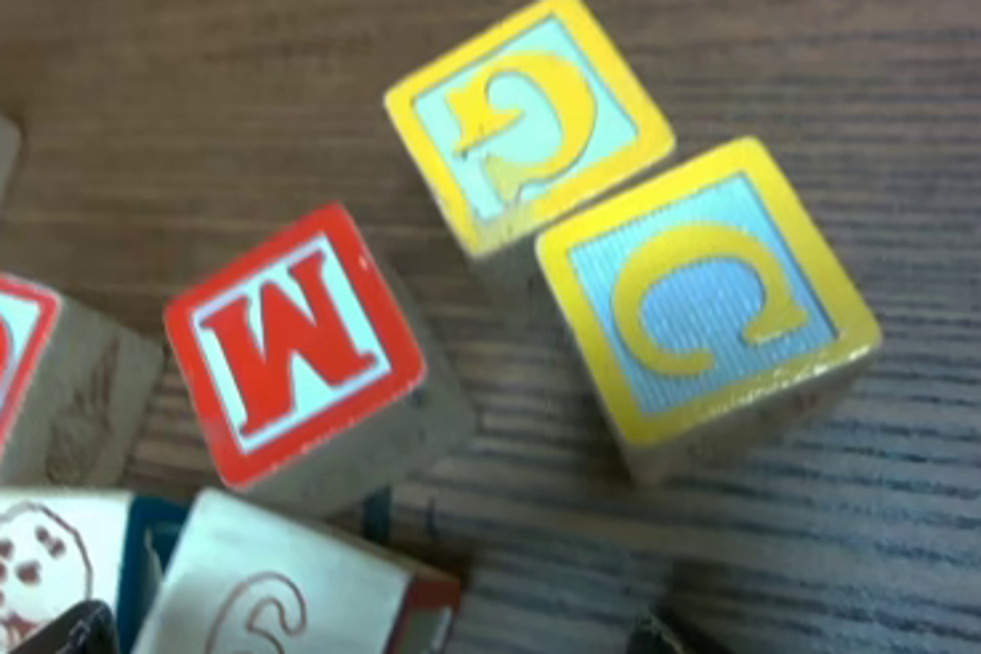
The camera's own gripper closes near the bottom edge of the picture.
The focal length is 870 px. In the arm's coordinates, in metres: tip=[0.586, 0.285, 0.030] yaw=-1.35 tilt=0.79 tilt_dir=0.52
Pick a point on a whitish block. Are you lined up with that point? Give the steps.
Whitish block: at (17, 378)
Where the gripper would land if lowered straight down: (379, 648)
Error right in the image ≈ -0.056 m
Error up in the image ≈ 0.037 m
Image right, in the arm's axes = (cos(yaw), sin(yaw)) = (cos(-1.35), sin(-1.35)) = (0.219, -0.976)
Image up, in the arm's axes = (-sin(yaw), cos(yaw)) = (0.976, 0.219)
Move = error right × image right + error up × image up = -0.056 × (0.219, -0.976) + 0.037 × (0.976, 0.219) = (0.024, 0.063) m
New position = tip + move = (0.586, 0.285) + (0.024, 0.063) = (0.610, 0.348) m
Length of the move = √(0.024² + 0.063²) = 0.067 m
Lined up (within 0.02 m)? 0.067 ≥ 0.02, so no
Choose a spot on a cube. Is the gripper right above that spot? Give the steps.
Cube: at (721, 320)
Where the gripper would land if lowered straight down: (379, 648)
Error right in the image ≈ 0.041 m
Error up in the image ≈ 0.036 m
Image right, in the arm's axes = (cos(yaw), sin(yaw)) = (cos(-1.35), sin(-1.35)) = (0.219, -0.976)
Image up, in the arm's axes = (-sin(yaw), cos(yaw)) = (0.976, 0.219)
Move = error right × image right + error up × image up = 0.041 × (0.219, -0.976) + 0.036 × (0.976, 0.219) = (0.044, -0.032) m
New position = tip + move = (0.586, 0.285) + (0.044, -0.032) = (0.630, 0.253) m
Length of the move = √(0.044² + (-0.032)²) = 0.054 m
Lined up (within 0.02 m)? 0.054 ≥ 0.02, so no
